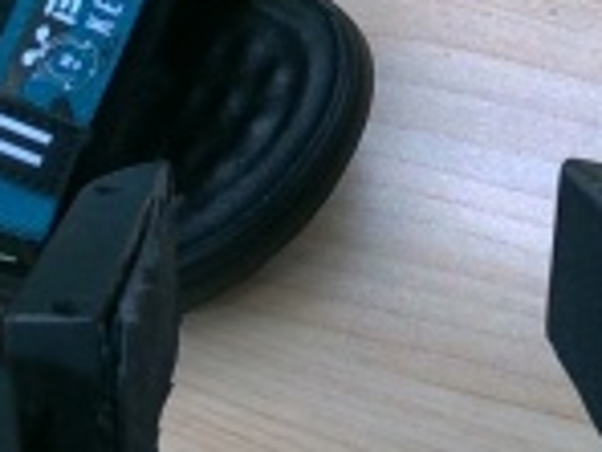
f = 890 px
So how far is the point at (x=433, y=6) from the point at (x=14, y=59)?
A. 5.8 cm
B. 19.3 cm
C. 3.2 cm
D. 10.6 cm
D. 10.6 cm
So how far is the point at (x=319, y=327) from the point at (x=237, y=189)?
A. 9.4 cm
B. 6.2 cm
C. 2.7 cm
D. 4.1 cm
D. 4.1 cm
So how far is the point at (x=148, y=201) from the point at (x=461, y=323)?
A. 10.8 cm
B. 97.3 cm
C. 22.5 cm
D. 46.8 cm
A. 10.8 cm
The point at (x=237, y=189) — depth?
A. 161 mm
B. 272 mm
A. 161 mm
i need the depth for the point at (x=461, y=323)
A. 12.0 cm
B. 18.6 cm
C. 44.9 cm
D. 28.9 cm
B. 18.6 cm
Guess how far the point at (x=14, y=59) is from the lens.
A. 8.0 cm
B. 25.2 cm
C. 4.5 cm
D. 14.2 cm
D. 14.2 cm
